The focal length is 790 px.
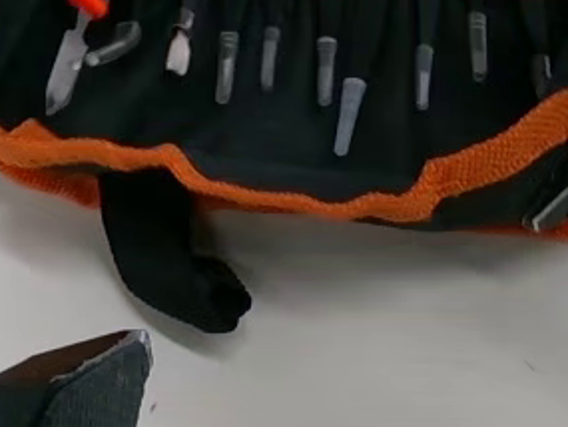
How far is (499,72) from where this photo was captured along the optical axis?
0.228 metres

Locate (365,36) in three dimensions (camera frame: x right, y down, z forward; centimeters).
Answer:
(2.4, -5.1, 23.2)

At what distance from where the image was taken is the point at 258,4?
24.2 cm

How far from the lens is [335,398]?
0.571 feet

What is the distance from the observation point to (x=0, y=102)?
0.196 m

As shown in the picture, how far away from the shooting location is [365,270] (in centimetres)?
19.6

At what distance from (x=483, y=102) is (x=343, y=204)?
0.254 feet

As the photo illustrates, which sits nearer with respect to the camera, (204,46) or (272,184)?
(272,184)

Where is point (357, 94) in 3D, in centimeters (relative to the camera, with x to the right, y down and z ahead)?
(2.1, -3.2, 21.9)

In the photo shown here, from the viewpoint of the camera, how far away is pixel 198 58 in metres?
0.229

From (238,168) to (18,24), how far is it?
0.229 feet

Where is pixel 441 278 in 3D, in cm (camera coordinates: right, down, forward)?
(4.0, 1.6, 19.4)

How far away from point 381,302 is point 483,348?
0.027 m

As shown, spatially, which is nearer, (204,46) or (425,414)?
(425,414)

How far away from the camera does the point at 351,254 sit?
0.653 feet

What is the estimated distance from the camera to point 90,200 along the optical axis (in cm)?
20.5

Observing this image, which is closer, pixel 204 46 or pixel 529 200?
pixel 529 200

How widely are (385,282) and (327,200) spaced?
38mm

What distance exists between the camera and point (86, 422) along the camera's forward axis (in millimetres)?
81

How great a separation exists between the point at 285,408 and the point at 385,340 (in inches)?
1.14
